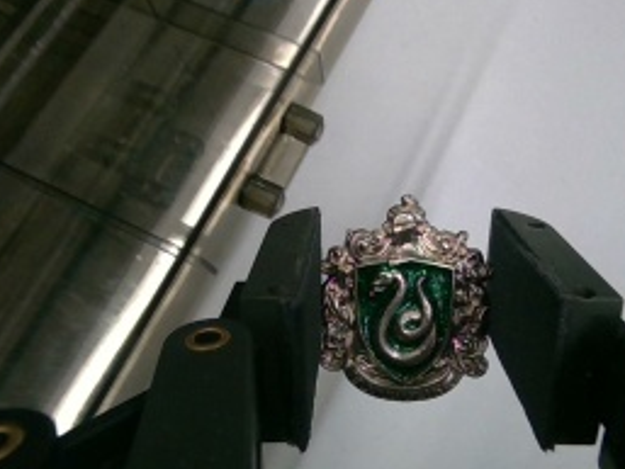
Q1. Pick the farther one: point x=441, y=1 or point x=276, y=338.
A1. point x=441, y=1

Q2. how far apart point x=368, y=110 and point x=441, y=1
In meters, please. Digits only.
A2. 0.076

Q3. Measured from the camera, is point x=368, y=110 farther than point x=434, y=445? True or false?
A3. true

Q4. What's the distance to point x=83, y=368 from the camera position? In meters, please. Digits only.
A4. 0.230

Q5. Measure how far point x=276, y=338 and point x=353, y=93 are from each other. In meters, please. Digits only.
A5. 0.205

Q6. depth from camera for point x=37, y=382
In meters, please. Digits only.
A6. 0.230

